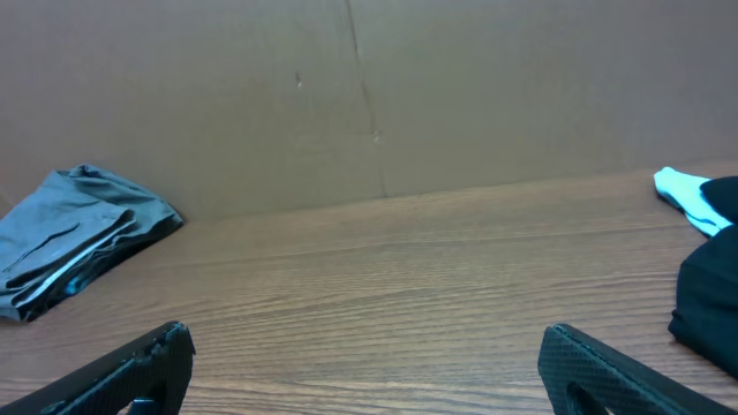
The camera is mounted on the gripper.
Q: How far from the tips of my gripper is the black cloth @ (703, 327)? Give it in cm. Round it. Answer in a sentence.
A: The gap from the gripper tips to the black cloth @ (703, 327) is around 31 centimeters.
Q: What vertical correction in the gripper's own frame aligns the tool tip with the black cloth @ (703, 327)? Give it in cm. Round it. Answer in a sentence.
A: The up/down offset of the black cloth @ (703, 327) from the tool axis, in gripper coordinates, is 12 centimeters down.
